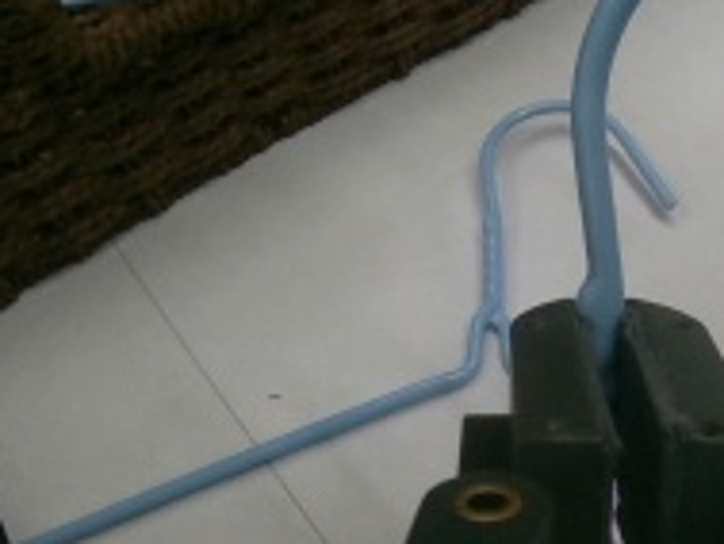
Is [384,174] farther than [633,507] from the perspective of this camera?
Yes

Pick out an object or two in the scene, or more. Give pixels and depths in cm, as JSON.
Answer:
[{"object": "dark woven basket", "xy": [189, 47], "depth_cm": 26.9}]

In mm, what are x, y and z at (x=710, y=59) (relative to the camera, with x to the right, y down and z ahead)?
(123, -76, 283)

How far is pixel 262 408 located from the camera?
0.778ft

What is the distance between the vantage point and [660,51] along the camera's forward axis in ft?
0.955

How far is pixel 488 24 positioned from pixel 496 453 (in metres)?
0.258

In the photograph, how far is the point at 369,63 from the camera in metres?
0.301

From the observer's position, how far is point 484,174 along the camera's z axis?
26.9 cm

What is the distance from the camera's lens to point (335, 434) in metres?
0.226

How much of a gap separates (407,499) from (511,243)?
87 mm

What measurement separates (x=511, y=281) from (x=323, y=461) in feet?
0.246

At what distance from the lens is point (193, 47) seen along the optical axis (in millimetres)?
269

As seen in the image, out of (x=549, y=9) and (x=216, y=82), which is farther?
(x=549, y=9)

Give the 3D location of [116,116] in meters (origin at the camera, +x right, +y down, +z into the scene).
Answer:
(-0.071, -0.046, 0.270)

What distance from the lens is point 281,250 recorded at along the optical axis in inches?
10.70

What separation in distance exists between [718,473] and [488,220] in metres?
0.190

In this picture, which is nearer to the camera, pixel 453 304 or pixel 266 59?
pixel 453 304

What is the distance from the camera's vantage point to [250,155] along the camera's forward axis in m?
0.300
